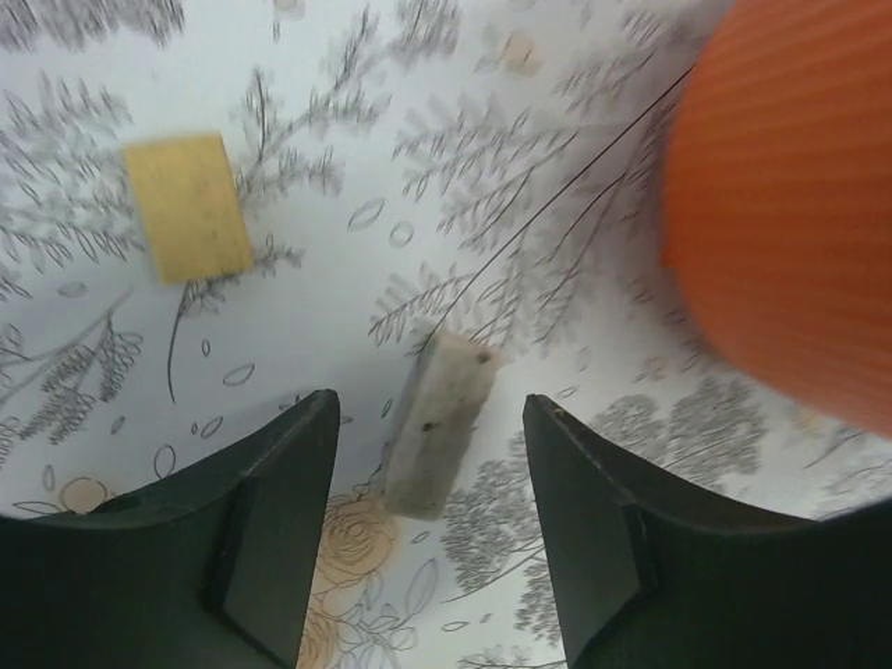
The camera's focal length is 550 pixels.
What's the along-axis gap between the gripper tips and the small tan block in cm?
2.6 cm

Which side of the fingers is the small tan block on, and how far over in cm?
5.7 cm left

